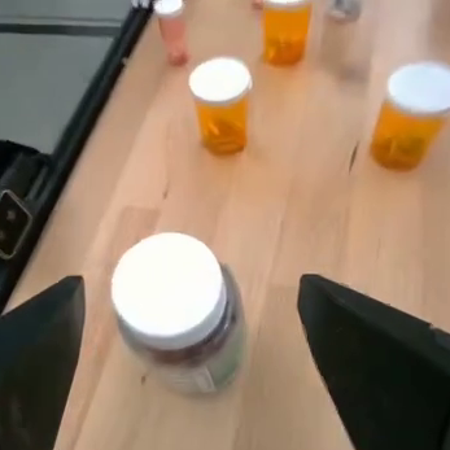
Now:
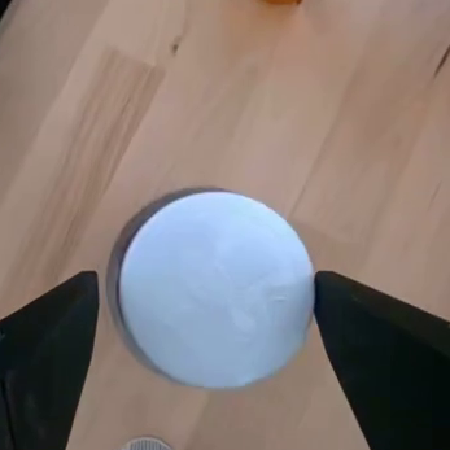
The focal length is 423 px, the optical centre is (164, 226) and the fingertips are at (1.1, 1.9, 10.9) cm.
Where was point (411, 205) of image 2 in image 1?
[363, 259]
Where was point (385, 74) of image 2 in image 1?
[312, 178]
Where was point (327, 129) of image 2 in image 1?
[280, 222]
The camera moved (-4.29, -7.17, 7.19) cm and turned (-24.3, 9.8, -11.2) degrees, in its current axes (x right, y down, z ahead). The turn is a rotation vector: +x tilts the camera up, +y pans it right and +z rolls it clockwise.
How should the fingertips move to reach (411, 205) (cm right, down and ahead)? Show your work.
Same point in image 1: (363, 259)
Lens distortion: small
With the camera's turn undone = (363, 259) rotated by (24.3, -9.8, 11.2) degrees = (294, 110)
Parallax in x = 294 - 411 = -117 px
Pixels from centre = 294 - 164 = 130 px
Depth = (focal length × move right - pixels from centre × move ahead) / parallax = (423 × (-4.29) - 130 × 7.19) / (-117) = (-1814.67 - 934.7) / (-117) = -2749.37 / (-117) = 23.5 cm
Right of the camera = (x - centre x) × depth / focal length = (411 - 164) × 23.5 / 423 = 13.7 cm
Down from the camera = (y - centre y) × depth / focal length = (205 - 226) × 23.5 / 423 = -1.2 cm
Offset = (right, down, depth) - fingertips = (13.7, -1.2, 23.5) - (1.1, 1.9, 10.9) = (12.6, -3.1, 12.6) cm
Is that point where the fingertips would close? no
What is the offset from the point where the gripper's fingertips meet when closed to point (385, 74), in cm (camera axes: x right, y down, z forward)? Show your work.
Same point in image 1: (312, 178)
Lens distortion: small
With the camera's turn undone = (312, 178) rotated by (24.3, -9.8, 11.2) degrees = (274, 10)
Parallax in x = 274 - 385 = -111 px
Pixels from centre = 274 - 164 = 110 px
Depth = (focal length × move right - pixels from centre × move ahead) / parallax = (423 × (-4.29) - 110 × 7.19) / (-111) = (-1814.67 - 790.9) / (-111) = -2605.57 / (-111) = 23.5 cm
Right of the camera ≈ 12.5 cm
Down from the camera ≈ -8.5 cm
Offset = (right, down, depth) - fingertips = (12.5, -8.5, 23.5) - (1.1, 1.9, 10.9) = (11.4, -10.4, 12.6) cm
Is that point where the fingertips would close? no
